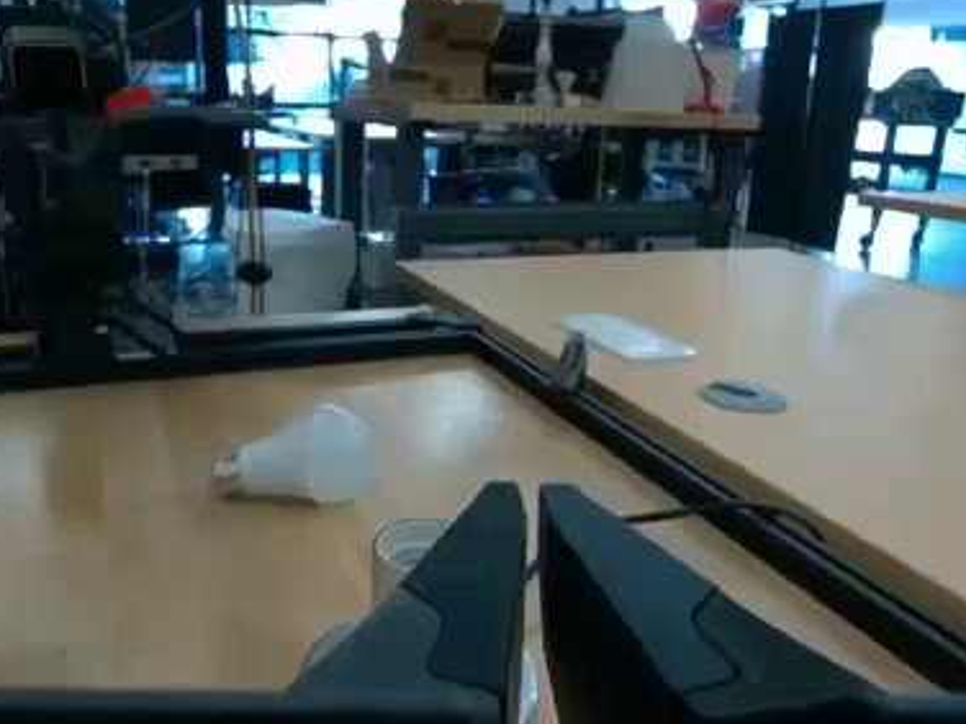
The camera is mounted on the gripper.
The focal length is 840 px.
need width of the lightbulb at (314, 463)
Roughly is fine.
=> Around 51 millimetres.
The lightbulb at (314, 463), length end to end? Roughly is fine.
=> Around 80 millimetres.
